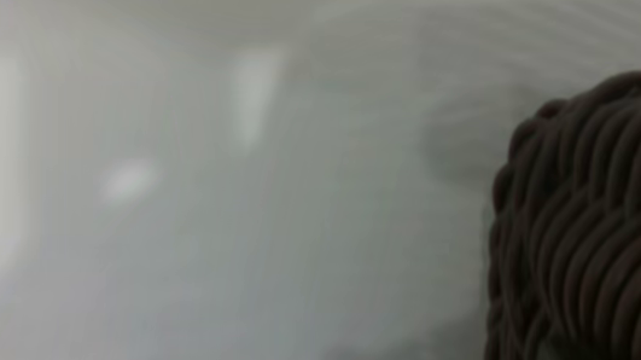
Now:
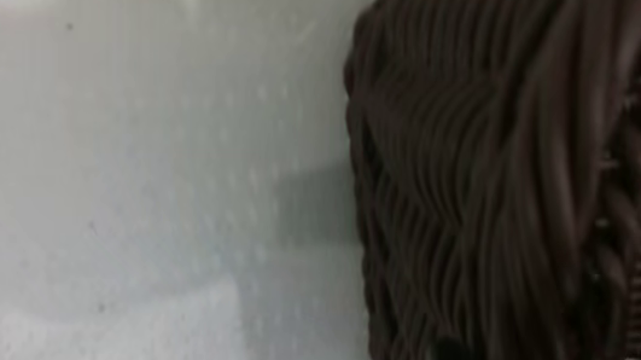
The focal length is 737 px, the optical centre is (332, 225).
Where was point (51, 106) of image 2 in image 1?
[310, 162]
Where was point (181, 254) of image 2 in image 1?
[375, 318]
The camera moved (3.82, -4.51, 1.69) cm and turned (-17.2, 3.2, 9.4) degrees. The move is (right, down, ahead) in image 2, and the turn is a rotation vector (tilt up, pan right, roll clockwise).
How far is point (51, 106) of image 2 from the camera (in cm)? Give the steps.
Match in image 1: (310, 162)
Lens distortion: small
With the camera's turn undone = (310, 162) rotated by (17.2, -3.2, -9.4) degrees = (235, -65)
Shift in x = 235 - 51 = 184 px
Pixels from centre = 235 - 332 = -97 px
Depth = (focal length * move right - pixels from centre * move ahead) / shift = (737 * 3.82 - (-97) * 1.69) / 184 = (2815.34 - (-163.93)) / 184 = 2979.27 / 184 = 16.2 cm
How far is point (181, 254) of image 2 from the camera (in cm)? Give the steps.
Match in image 1: (375, 318)
Lens distortion: small
With the camera's turn undone = (375, 318) rotated by (17.2, -3.2, -9.4) degrees = (330, 91)
Shift in y = 91 - 254 = -163 px
Pixels from centre = 91 - 225 = -134 px
Depth = (focal length * move down - pixels from centre * move ahead) / shift = (737 * (-4.51) - (-134) * 1.69) / (-163) = (-3323.87 - (-226.46)) / (-163) = -3097.41 / (-163) = 19.0 cm
